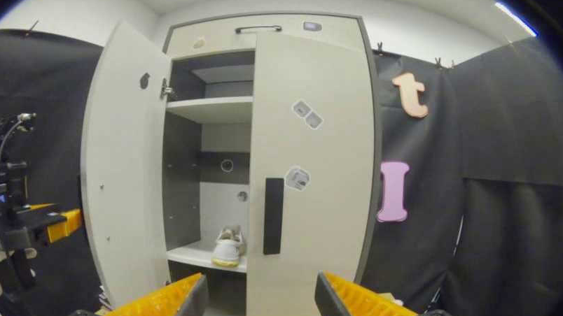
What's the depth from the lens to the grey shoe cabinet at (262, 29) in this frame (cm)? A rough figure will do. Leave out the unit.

50

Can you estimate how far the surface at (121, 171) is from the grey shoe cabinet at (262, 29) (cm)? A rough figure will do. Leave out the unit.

50

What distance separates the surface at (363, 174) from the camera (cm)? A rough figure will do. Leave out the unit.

43

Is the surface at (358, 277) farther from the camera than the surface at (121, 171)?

yes

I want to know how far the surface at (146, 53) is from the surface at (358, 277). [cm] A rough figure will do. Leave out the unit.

74

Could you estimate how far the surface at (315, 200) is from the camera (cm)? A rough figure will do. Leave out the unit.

41

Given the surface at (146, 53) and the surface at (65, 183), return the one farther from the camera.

surface at (65, 183)

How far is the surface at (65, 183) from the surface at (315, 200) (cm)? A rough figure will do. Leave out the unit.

85

